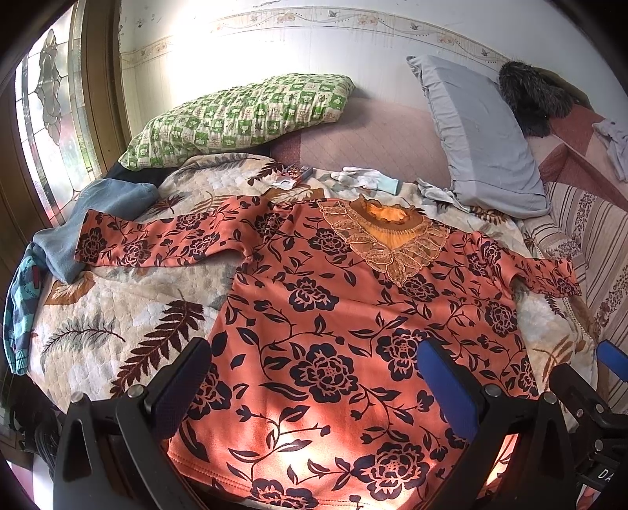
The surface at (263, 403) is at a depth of 22.5 cm.
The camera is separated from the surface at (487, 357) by 26.5 cm.
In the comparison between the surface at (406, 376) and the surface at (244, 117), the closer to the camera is the surface at (406, 376).
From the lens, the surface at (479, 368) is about 25.8 cm away.
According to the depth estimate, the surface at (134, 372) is 22.5 cm from the camera.
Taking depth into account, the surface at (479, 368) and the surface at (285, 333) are 27.4 cm apart.
